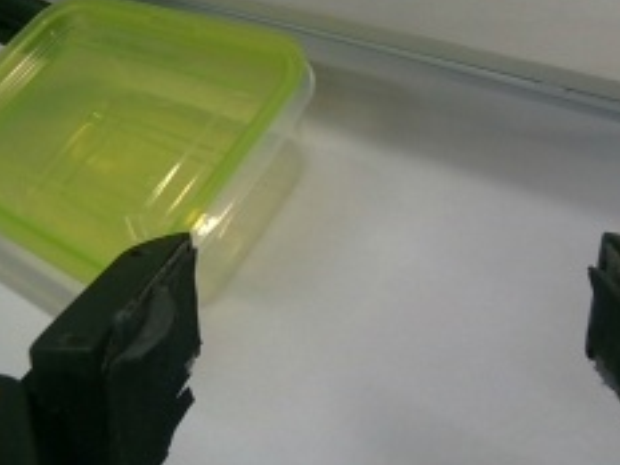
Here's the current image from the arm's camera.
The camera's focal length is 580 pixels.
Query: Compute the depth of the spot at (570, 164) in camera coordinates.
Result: The depth is 20.4 centimeters.
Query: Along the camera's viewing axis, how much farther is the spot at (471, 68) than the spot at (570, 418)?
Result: Roughly 7.4 centimeters farther from the camera.
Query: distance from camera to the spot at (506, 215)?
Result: 20.2 centimeters from the camera.
